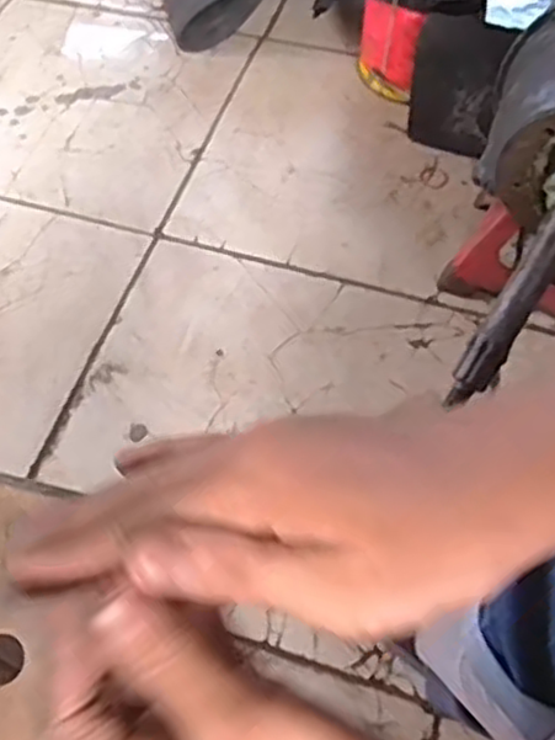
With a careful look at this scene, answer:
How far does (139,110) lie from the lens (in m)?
1.100

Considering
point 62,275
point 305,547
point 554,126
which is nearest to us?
point 305,547

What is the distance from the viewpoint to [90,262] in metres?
0.950

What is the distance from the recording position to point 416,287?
0.955m

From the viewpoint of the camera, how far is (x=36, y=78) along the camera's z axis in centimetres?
113.5

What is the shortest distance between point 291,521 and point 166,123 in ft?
3.098

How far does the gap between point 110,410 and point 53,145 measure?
403 mm

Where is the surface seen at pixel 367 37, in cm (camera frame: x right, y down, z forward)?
(11.9, -43.8, 109.0)

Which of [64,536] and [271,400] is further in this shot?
[271,400]

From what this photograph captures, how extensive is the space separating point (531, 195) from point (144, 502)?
477 mm

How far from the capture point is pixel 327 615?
23.5 centimetres

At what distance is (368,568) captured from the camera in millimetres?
233

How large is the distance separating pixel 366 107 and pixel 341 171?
13.5 cm

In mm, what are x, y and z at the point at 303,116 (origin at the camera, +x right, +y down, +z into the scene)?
(34, -338, 1103)

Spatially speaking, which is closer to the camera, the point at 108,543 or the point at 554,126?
the point at 108,543

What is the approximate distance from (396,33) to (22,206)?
51.2 cm

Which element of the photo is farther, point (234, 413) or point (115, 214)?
point (115, 214)

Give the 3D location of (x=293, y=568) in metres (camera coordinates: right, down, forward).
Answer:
(0.004, 0.053, 0.233)

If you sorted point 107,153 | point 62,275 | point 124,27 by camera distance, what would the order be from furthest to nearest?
point 124,27, point 107,153, point 62,275

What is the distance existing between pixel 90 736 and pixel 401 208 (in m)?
0.837

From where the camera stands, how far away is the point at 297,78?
114.4cm

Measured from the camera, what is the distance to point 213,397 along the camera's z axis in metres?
0.863

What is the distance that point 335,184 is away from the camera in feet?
3.362
